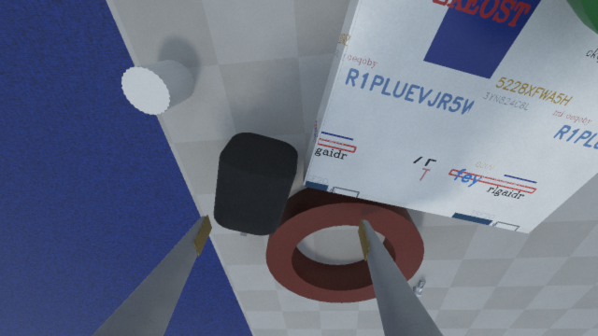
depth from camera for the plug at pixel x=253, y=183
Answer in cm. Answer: About 10.5 cm.
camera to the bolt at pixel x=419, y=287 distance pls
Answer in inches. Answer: 8.2 in or so.
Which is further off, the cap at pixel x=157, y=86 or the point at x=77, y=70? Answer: Probably the point at x=77, y=70.
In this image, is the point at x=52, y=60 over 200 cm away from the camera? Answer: no
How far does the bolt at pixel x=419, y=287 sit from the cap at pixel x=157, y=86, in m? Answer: roughly 0.256 m
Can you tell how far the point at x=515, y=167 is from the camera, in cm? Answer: I'd estimate 11.5 cm.
